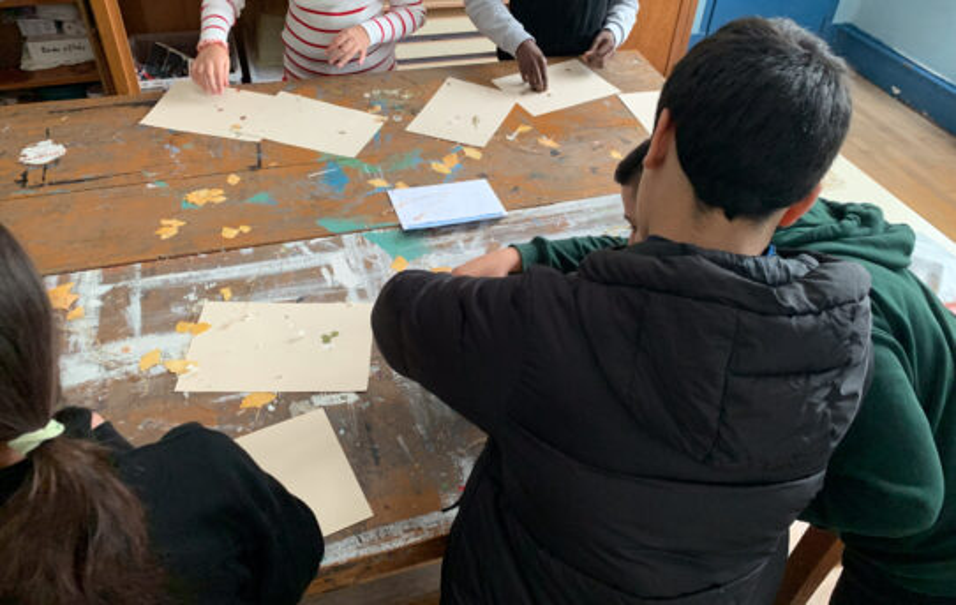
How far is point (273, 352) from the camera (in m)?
0.989
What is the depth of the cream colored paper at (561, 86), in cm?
168.7
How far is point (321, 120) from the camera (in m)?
1.467
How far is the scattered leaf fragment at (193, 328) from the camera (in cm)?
101.0
